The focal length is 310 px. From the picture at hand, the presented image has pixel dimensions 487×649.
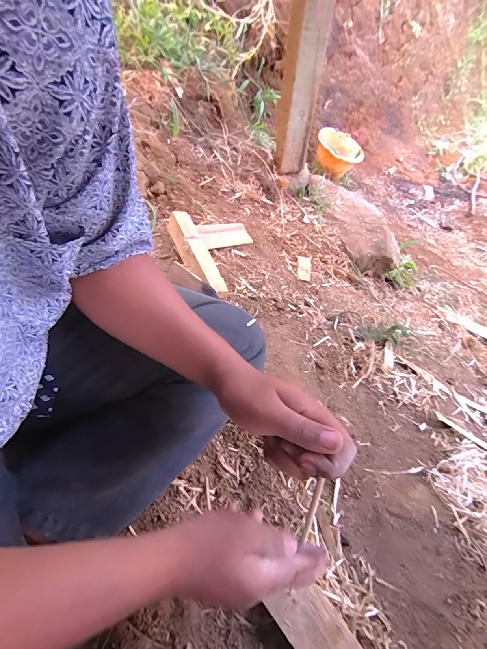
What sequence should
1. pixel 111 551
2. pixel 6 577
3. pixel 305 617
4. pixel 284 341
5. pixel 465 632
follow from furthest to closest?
pixel 284 341 > pixel 465 632 > pixel 305 617 > pixel 111 551 > pixel 6 577

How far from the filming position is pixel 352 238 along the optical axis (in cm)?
93.9

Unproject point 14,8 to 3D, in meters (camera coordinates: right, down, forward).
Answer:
(-0.122, -0.169, 0.166)

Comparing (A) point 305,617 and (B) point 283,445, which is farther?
(A) point 305,617

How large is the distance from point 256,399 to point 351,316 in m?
0.576

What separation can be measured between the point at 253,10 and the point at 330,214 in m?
1.068

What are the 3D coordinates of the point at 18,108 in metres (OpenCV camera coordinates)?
(-0.138, -0.132, 0.190)

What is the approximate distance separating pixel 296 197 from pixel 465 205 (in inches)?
74.59

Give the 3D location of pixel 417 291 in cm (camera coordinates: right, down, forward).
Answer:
(65.5, -12.5, 116.6)

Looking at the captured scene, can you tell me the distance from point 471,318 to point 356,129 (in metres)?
1.778

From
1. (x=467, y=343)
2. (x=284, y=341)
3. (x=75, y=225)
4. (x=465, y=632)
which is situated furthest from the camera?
(x=467, y=343)

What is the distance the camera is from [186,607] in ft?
1.134

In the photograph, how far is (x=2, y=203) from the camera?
0.705ft

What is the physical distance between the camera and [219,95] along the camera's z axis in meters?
1.043

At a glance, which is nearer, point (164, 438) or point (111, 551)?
point (111, 551)

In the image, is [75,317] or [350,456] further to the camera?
[75,317]

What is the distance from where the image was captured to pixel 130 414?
36.0 cm

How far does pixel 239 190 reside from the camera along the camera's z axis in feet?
3.108

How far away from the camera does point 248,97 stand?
1461 mm

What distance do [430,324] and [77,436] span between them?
1.034m

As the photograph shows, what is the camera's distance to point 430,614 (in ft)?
1.246

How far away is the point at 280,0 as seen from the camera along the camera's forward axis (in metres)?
1.472

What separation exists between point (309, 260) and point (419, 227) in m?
1.400
